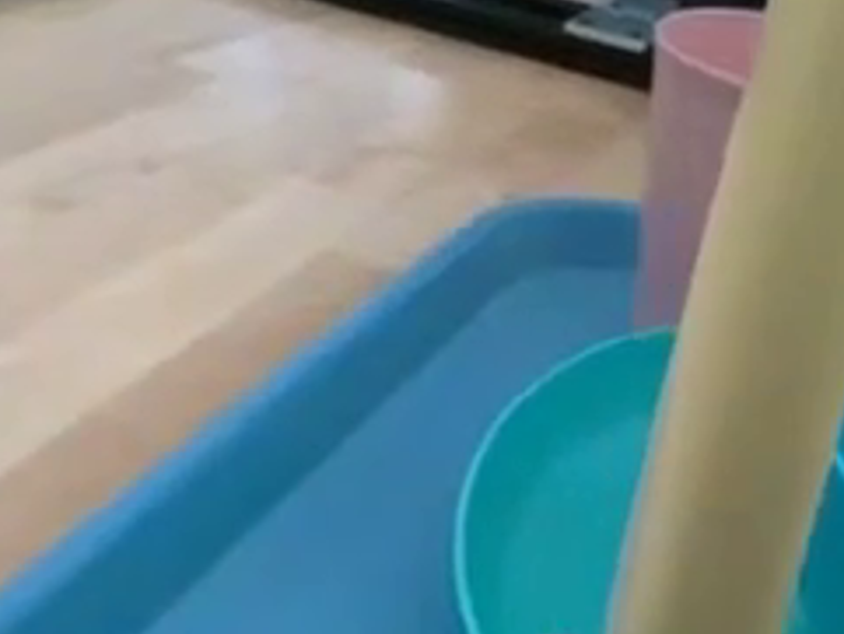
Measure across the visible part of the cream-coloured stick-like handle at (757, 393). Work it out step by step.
Real size ≈ 1.2 cm
Endpoints: (671, 372), (841, 414)
Size in the image = sqrt((841 - 671)^2 + (414 - 372)^2) = 175 px
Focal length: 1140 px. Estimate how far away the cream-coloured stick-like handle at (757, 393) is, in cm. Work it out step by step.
Depth = focal length * real size / size in the image = 1140 * 1.2 / 175 = 7.8 cm
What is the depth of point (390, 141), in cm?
53.4
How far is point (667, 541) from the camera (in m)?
0.08
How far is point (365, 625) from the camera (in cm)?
28.1
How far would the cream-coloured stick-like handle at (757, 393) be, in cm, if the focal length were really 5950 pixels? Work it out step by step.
Depth = focal length * real size / size in the image = 5950 * 1.2 / 175 = 40.8 cm
